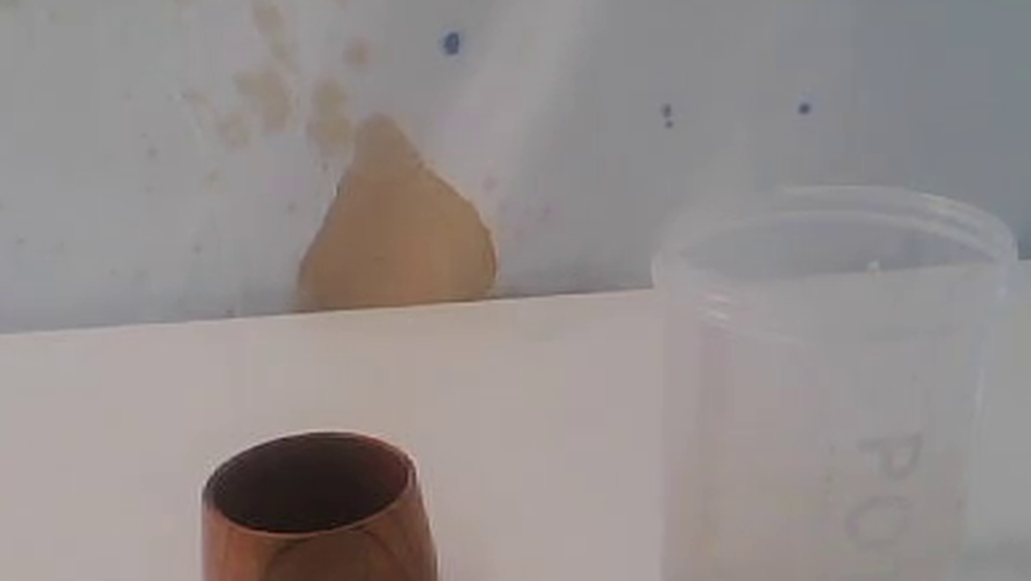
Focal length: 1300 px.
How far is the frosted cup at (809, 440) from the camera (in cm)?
36.2
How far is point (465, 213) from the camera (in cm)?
71.5
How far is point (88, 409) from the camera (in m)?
0.627
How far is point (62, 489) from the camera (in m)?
0.560
